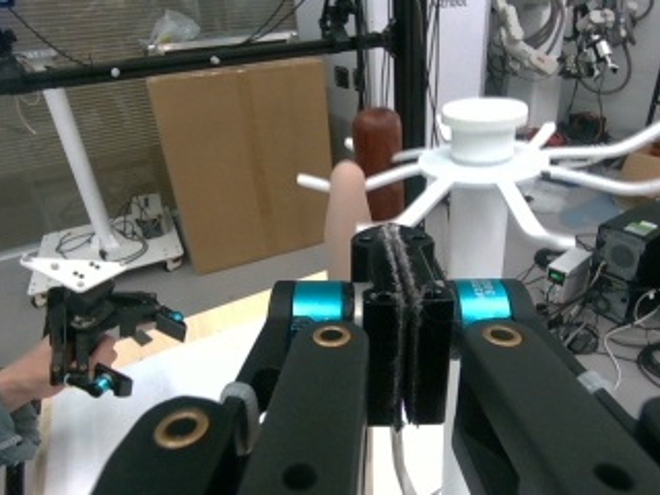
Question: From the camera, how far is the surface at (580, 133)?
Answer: Maybe 119.2 in.

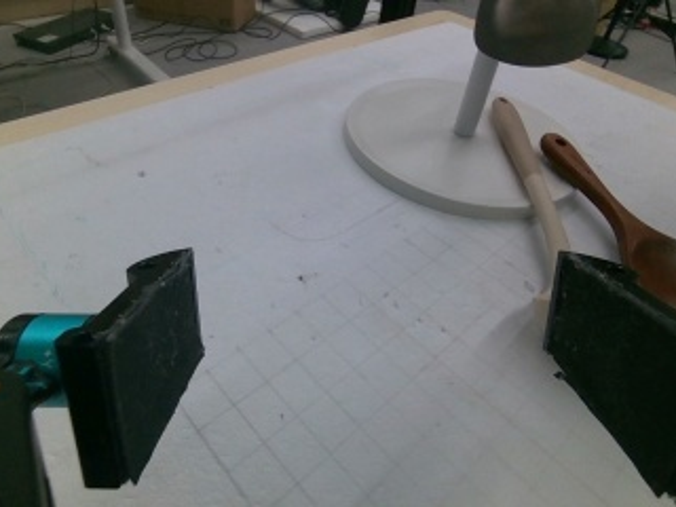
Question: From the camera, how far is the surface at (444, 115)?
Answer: Maybe 16.7 in.

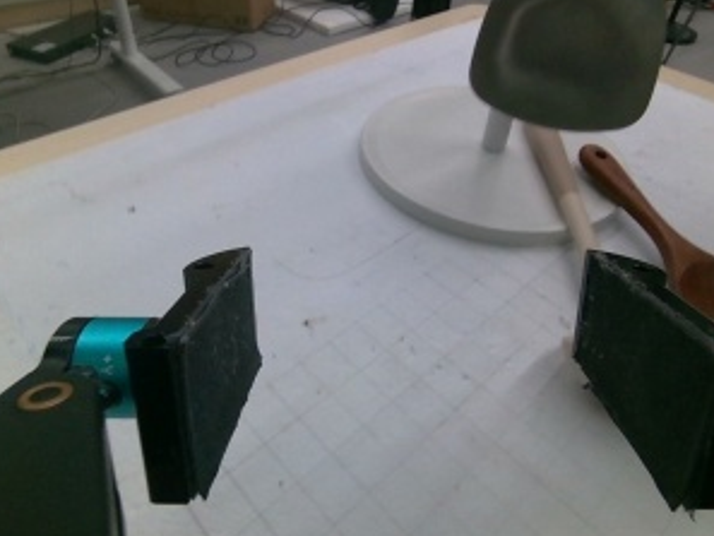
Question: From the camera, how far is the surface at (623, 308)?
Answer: Maybe 3.5 in.

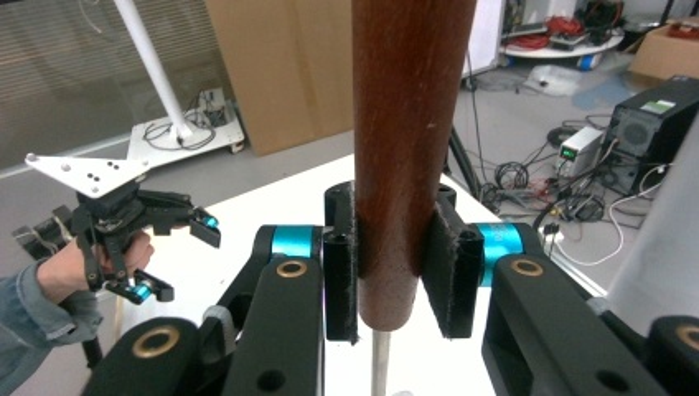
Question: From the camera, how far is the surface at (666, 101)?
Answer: Maybe 51.5 in.

